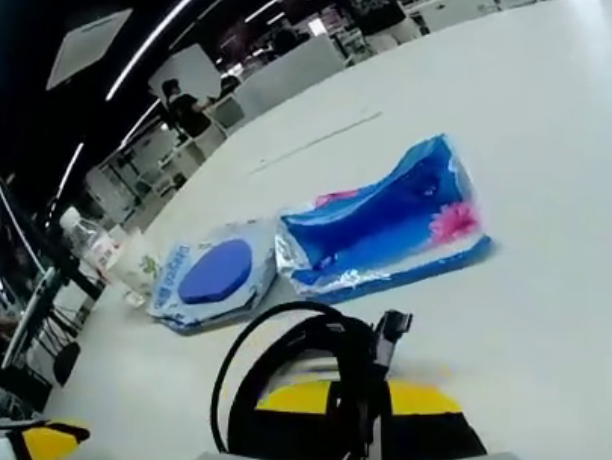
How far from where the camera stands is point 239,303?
0.235 m

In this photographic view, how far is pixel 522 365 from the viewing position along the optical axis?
0.322ft

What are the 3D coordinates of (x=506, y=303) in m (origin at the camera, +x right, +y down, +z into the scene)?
(0.092, 0.034, 0.123)

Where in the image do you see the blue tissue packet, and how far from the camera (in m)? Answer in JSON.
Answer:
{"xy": [387, 224], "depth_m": 0.203}

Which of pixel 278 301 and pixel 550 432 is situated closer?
pixel 550 432

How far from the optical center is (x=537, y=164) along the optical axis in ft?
0.562

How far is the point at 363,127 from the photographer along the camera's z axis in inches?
15.88

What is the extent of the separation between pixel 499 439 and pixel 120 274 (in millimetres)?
407

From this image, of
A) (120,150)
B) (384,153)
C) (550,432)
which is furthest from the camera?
(120,150)

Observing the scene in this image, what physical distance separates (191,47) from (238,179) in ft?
17.619

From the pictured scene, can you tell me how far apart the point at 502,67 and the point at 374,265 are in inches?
13.48

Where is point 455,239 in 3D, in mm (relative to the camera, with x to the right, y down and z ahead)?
(83, 5, 164)

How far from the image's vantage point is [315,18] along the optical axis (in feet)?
9.235

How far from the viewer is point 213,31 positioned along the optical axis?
14.393ft

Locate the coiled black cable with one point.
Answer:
(296, 380)

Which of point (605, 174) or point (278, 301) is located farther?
point (278, 301)

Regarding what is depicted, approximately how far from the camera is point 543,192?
152mm

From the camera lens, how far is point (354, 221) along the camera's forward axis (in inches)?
8.22

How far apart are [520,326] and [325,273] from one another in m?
0.127
